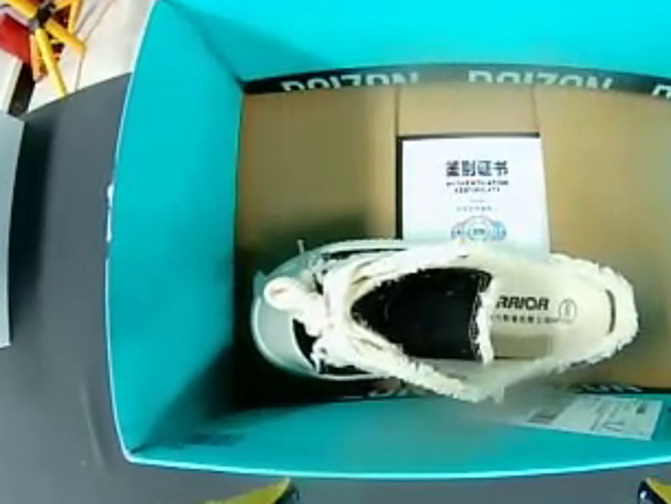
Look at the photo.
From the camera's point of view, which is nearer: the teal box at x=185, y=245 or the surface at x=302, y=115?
teal box at x=185, y=245

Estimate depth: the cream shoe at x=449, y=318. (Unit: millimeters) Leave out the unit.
261

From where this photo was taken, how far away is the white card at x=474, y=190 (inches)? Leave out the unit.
13.5

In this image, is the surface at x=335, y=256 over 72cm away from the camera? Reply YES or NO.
NO

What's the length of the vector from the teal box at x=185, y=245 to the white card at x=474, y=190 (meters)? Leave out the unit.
0.216

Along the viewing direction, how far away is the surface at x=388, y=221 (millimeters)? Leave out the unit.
356

